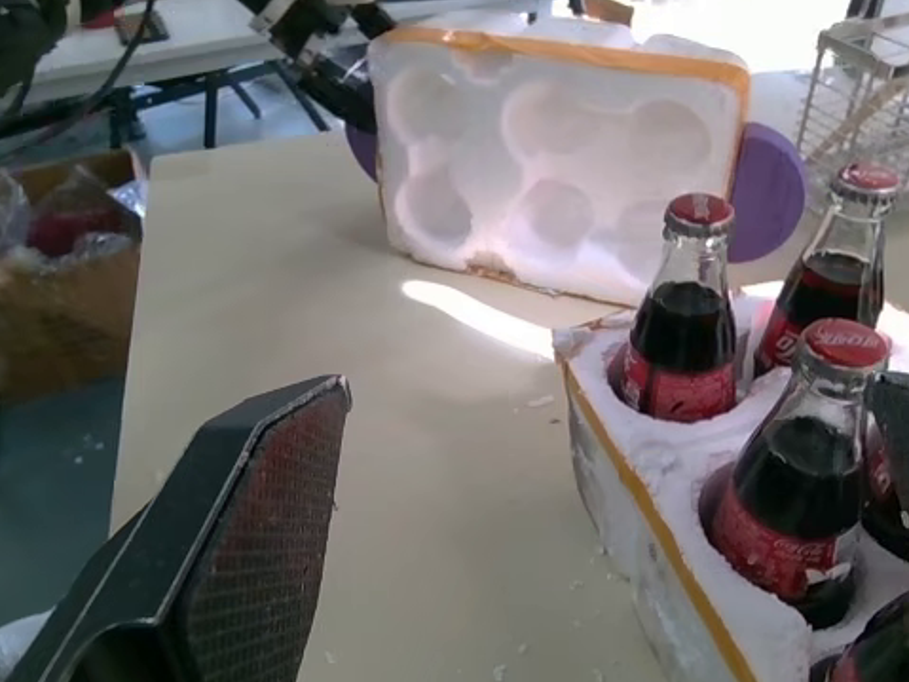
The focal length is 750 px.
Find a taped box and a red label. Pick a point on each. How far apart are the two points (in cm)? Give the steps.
Taped box: at (739, 652), depth ~ 24.7 cm
Red label: at (780, 563), depth ~ 26.5 cm
Difference across the image ~ 3.2 cm
Depth difference = 26.5 - 24.7 = 1.8 cm
Straight-line distance = sqrt(difference across the image**2 + depth difference**2) = sqrt(3.2**2 + 1.8**2) = 3.7 cm
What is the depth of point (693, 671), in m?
0.30
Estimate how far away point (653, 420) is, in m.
0.33
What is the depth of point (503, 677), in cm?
34.6
